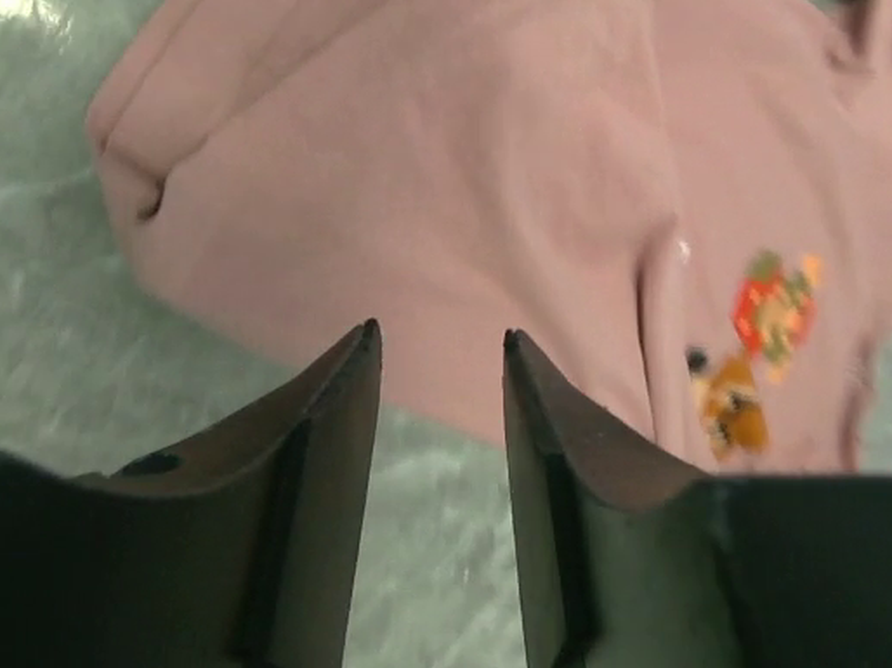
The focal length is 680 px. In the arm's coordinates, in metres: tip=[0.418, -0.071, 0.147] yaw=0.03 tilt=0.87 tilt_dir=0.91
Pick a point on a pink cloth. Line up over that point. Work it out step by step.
Pink cloth: at (422, 108)
Going straight down, the gripper lands at: (242, 237)
Error right in the picture: about 0.076 m
Error up in the picture: about 0.046 m
Picture right, in the arm's axes = (cos(yaw), sin(yaw)) = (cos(0.03), sin(0.03)) = (1.000, 0.030)
Picture up, in the arm's axes = (-sin(yaw), cos(yaw)) = (-0.030, 1.000)
Move = error right * picture right + error up * picture up = 0.076 * (1.000, 0.030) + 0.046 * (-0.030, 1.000) = (0.075, 0.048) m
Target = tip + move = (0.418, -0.071) + (0.075, 0.048) = (0.493, -0.023) m
Length of the move = sqrt(0.075^2 + 0.048^2) = 0.089 m
Lined up to begin with (within 0.02 m)? 0.089 >= 0.02, so no
